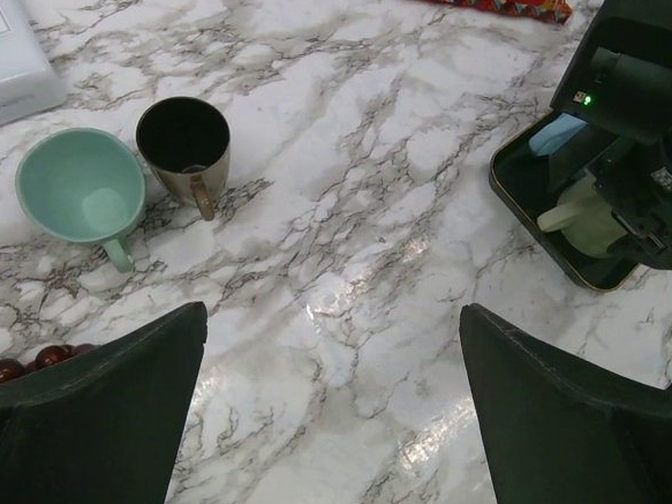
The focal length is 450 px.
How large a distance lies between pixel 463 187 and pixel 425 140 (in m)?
0.065

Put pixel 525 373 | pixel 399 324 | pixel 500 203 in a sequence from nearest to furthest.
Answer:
pixel 525 373 → pixel 399 324 → pixel 500 203

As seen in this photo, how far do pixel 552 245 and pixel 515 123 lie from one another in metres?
0.153

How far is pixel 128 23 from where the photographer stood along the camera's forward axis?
0.463m

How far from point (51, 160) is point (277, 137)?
0.193 meters

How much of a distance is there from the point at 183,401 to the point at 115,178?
31.5cm

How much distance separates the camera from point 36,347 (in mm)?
357

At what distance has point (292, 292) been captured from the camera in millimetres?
404

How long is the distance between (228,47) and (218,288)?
257mm

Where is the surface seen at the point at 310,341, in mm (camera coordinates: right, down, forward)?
(-22, 78, 392)

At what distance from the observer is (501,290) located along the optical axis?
43.7cm

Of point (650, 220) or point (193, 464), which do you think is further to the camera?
point (193, 464)

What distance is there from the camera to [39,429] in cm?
7.2

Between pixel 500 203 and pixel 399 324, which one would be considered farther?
pixel 500 203

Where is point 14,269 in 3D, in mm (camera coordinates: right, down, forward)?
(-262, 14, 373)

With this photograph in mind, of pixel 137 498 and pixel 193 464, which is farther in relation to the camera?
pixel 193 464

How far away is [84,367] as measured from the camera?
0.306ft

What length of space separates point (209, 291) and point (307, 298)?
85 mm

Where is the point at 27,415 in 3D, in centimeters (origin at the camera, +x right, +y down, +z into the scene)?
(-4.7, 2.5, 6.9)

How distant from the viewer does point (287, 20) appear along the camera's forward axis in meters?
0.498

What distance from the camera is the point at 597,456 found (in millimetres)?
66

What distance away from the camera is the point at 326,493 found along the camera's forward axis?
0.357 m

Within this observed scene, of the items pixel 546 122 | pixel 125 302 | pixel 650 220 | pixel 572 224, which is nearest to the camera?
pixel 650 220
